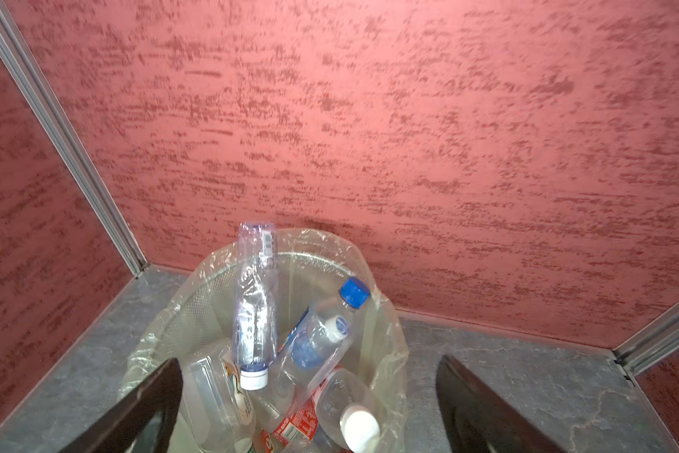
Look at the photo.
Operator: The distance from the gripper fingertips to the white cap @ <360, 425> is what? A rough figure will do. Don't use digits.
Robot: nineteen centimetres
